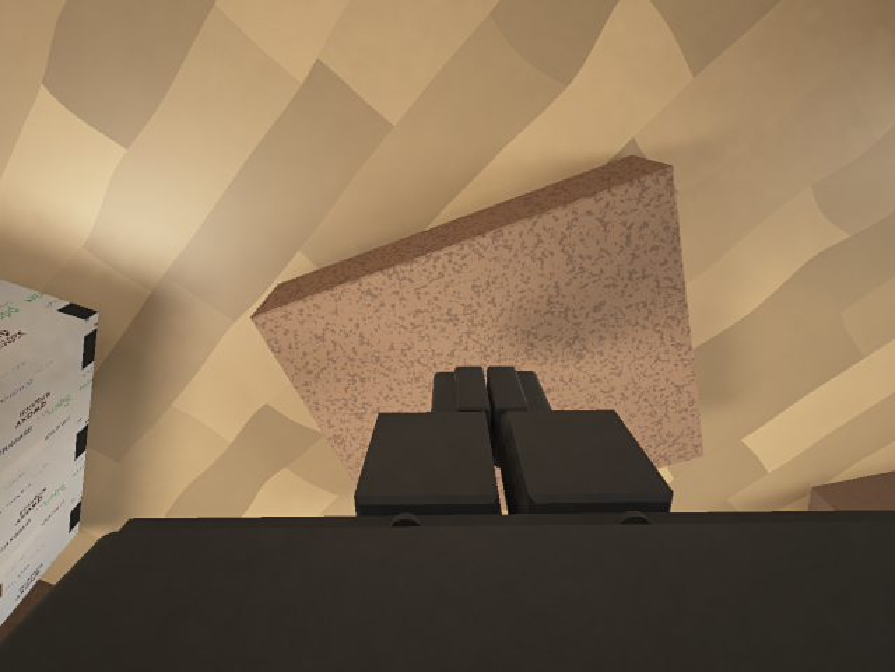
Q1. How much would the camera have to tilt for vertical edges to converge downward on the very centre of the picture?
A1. approximately 28 degrees

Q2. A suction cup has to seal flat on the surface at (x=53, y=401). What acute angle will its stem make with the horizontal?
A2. approximately 0 degrees

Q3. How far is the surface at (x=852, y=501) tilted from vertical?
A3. approximately 0 degrees

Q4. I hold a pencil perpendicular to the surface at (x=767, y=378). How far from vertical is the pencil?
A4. approximately 0 degrees

